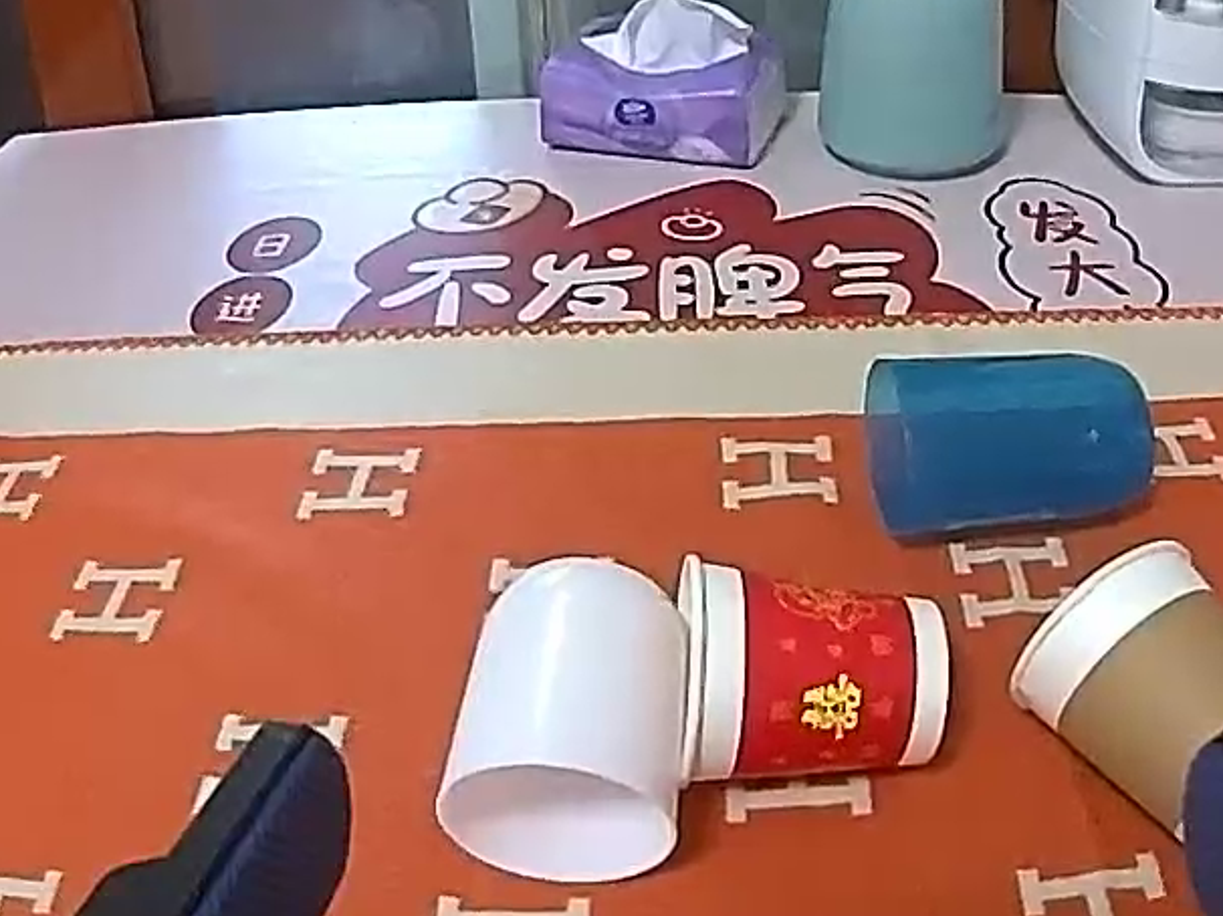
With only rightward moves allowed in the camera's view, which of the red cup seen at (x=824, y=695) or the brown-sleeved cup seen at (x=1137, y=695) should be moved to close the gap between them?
the red cup
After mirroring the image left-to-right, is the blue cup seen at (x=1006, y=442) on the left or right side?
left
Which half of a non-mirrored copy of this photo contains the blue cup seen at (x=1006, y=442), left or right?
right
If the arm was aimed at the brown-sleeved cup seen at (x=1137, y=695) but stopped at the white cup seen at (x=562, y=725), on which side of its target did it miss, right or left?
left
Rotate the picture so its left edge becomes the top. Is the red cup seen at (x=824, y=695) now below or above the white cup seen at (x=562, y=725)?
below
